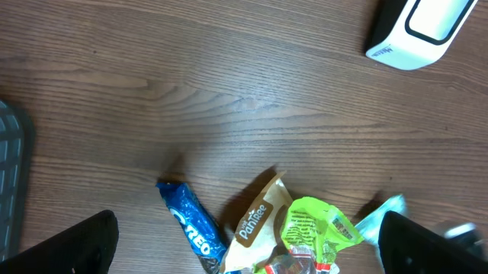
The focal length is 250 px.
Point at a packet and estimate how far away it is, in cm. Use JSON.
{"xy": [197, 223], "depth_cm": 32.8}
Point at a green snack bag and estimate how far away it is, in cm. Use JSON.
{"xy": [319, 232], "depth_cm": 30.8}
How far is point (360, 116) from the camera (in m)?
0.395
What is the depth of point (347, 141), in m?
0.397
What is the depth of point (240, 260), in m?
0.328
